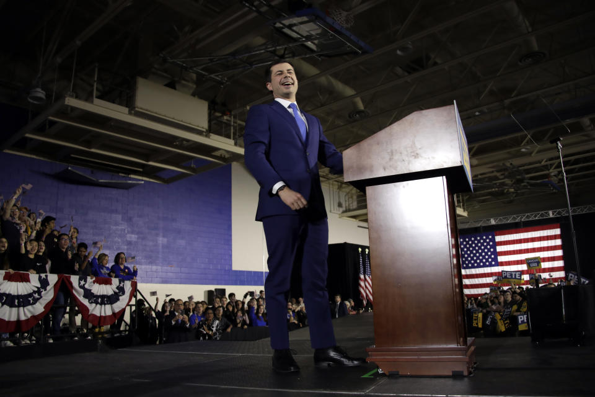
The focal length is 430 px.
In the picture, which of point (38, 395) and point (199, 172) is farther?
point (199, 172)

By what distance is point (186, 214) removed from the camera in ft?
35.1

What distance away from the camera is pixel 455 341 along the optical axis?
130 centimetres

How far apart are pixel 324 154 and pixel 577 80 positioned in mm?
8830

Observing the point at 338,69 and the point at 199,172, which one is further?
the point at 199,172

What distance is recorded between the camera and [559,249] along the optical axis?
51.8 feet

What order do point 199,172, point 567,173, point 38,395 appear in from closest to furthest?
point 38,395 < point 199,172 < point 567,173

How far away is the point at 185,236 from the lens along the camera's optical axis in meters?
10.5

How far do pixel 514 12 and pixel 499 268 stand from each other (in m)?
12.0

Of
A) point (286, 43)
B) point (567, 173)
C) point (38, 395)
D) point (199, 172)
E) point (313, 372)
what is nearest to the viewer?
point (38, 395)

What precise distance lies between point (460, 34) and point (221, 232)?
7.25 metres

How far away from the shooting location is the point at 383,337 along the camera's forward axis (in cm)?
140

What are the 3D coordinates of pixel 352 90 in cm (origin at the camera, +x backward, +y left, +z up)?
(-978, -123, 243)

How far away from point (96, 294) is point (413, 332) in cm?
475

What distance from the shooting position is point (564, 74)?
29.3 feet

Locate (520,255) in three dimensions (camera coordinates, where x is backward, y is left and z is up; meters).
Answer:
(-16.38, -8.41, -2.14)

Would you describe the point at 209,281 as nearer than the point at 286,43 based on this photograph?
No

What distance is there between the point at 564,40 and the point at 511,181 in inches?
295

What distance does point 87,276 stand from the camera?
16.8ft

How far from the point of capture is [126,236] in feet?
30.7

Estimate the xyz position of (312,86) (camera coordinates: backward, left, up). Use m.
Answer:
(-9.74, -0.33, 2.51)

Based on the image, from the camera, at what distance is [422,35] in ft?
23.1

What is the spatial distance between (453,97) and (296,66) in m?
4.25
